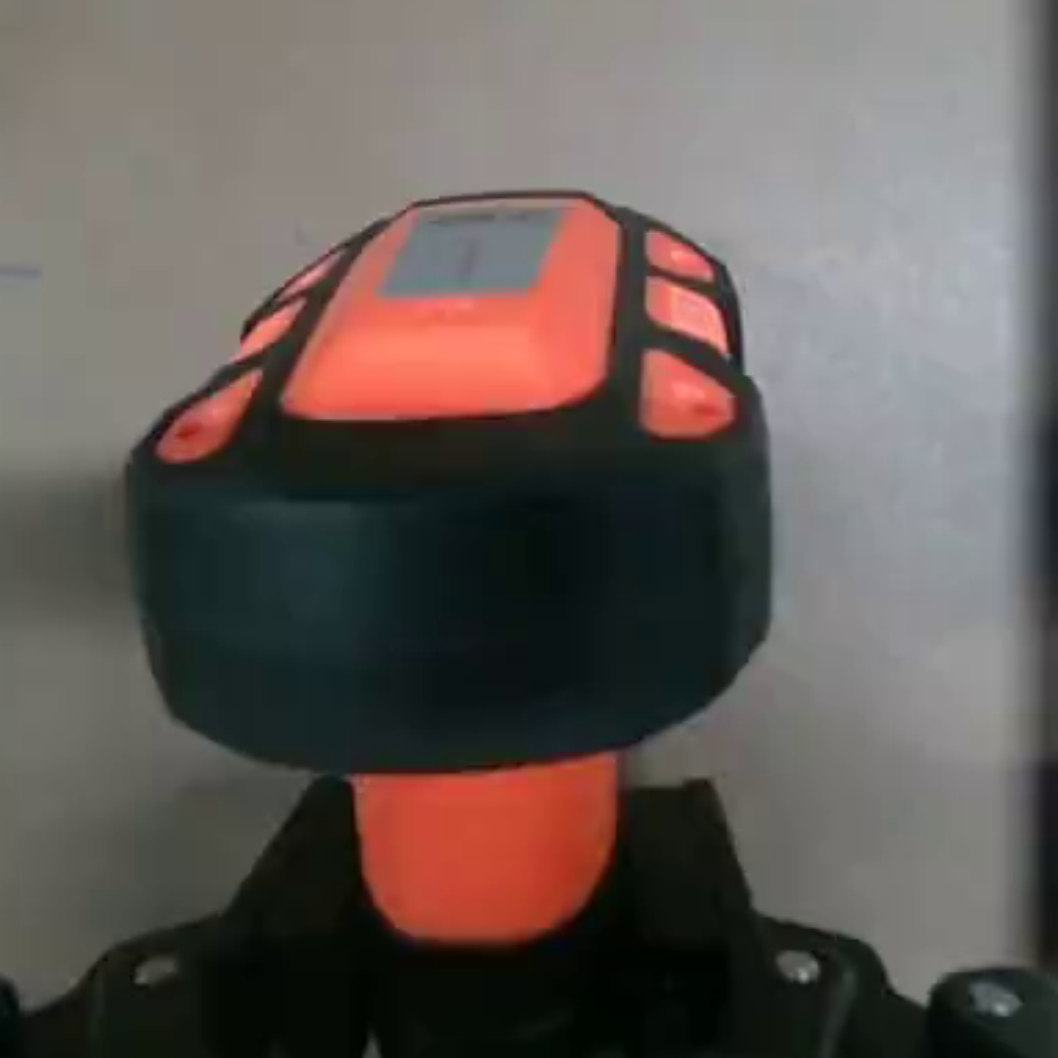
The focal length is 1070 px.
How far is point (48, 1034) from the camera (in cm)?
9.7
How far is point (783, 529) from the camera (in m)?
0.195
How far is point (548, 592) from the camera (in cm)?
8.0
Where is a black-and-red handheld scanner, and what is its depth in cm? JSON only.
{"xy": [451, 526], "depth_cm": 7.9}
